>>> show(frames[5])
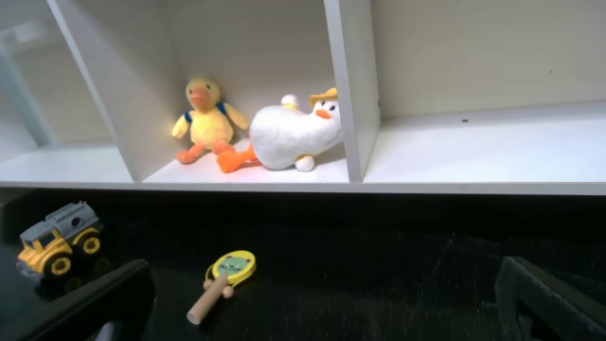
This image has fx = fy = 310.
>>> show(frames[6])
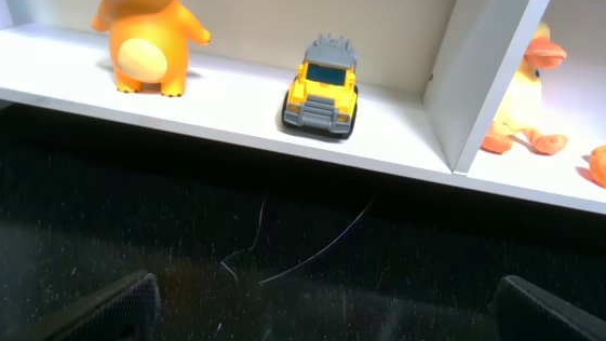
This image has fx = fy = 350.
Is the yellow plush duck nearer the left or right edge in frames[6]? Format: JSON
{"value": "right"}
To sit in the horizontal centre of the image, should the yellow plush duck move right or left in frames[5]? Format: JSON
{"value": "right"}
